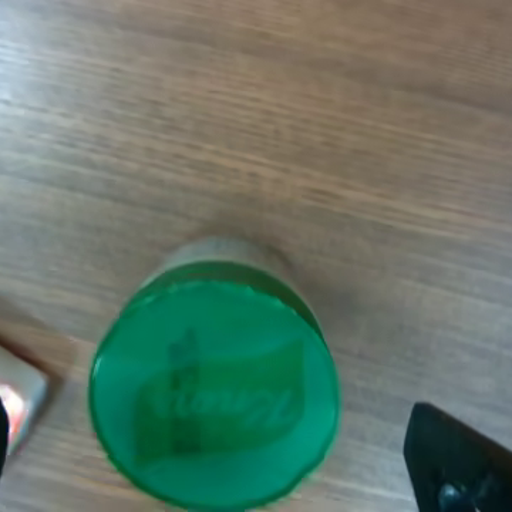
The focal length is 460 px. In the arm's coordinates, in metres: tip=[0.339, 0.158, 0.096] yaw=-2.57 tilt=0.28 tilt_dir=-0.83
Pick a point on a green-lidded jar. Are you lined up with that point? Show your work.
Green-lidded jar: pixel (214, 391)
Where the gripper would land: (209, 387)
Error right in the image ≈ 0.002 m
Error up in the image ≈ -0.001 m
Image right, in the arm's axes = (cos(yaw), sin(yaw)) = (cos(-2.57), sin(-2.57)) = (-0.841, -0.541)
Image up, in the arm's axes = (-sin(yaw), cos(yaw)) = (0.541, -0.841)
Move = error right × image right + error up × image up = 0.002 × (-0.841, -0.541) + (-0.001) × (0.541, -0.841) = (-0.002, 0.000) m
Goal = tip + move = (0.339, 0.158) + (-0.002, 0.000) = (0.337, 0.158) m
Length of the move = √((-0.002)² + 0.000²) = 0.002 m
Lined up (within 0.02 m)? 0.002 < 0.02, so yes
